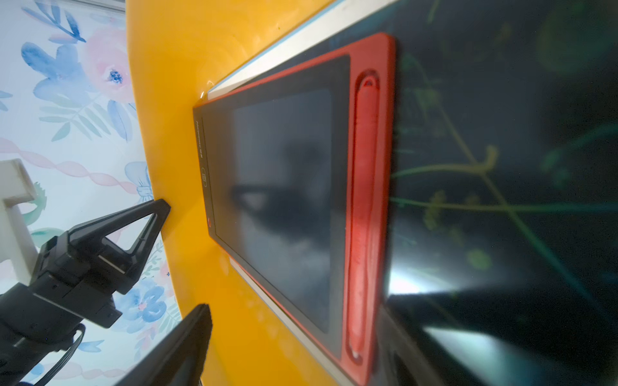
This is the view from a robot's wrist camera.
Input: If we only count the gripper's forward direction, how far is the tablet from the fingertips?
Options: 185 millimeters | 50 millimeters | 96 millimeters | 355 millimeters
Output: 50 millimeters
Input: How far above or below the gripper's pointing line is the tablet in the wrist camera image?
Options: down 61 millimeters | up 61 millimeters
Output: up 61 millimeters
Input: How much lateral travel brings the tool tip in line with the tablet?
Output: left 4 millimeters
